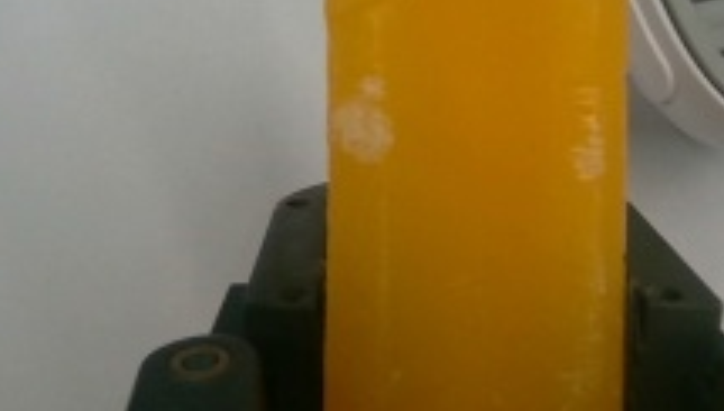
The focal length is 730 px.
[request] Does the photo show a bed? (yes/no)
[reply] no
[request] In this picture, how far from the camera is pixel (163, 186) (m)? Round it.
[reply] 0.22
